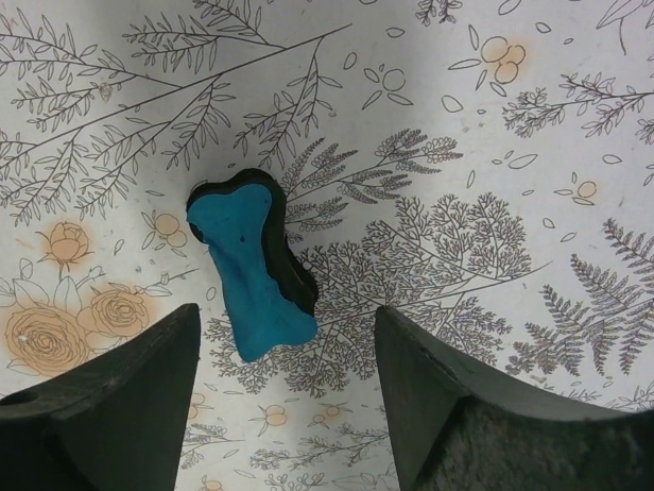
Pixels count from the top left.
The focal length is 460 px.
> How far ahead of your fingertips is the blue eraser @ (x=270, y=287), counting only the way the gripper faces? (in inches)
1.0 in
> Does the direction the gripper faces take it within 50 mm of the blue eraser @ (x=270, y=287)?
yes
